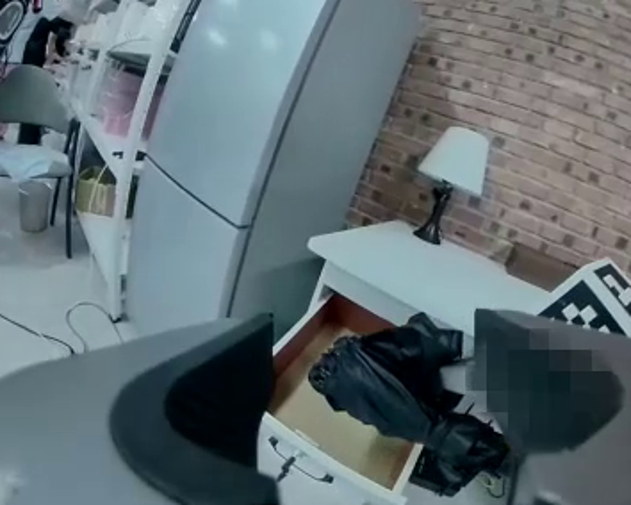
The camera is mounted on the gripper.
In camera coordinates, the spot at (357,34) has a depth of 53.2 centimeters.
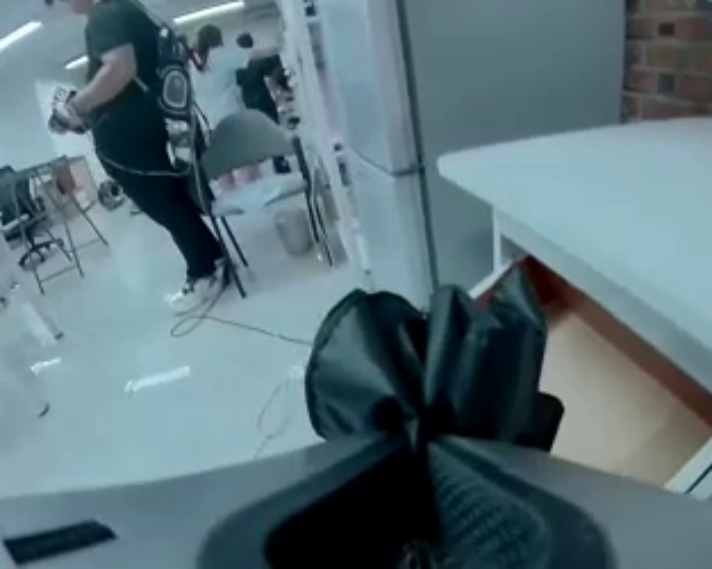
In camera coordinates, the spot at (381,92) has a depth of 45.0 centimeters.
